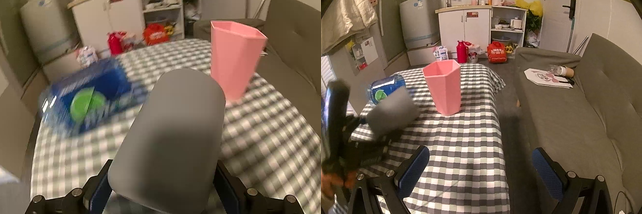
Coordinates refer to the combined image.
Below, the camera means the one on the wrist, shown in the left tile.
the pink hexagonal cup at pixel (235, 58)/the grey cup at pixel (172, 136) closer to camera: the grey cup
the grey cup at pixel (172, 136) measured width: 5.9 centimeters
